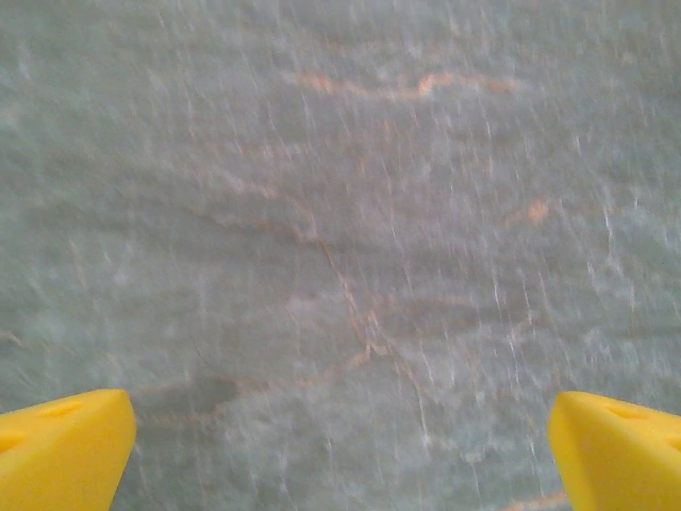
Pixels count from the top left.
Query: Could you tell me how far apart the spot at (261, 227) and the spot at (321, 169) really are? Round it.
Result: Approximately 5 cm.
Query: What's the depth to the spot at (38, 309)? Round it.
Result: Approximately 18 cm.
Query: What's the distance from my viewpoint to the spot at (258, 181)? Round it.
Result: Approximately 22 cm.
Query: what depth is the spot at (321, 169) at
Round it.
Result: Approximately 24 cm.
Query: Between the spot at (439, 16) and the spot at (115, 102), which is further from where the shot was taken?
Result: The spot at (439, 16).
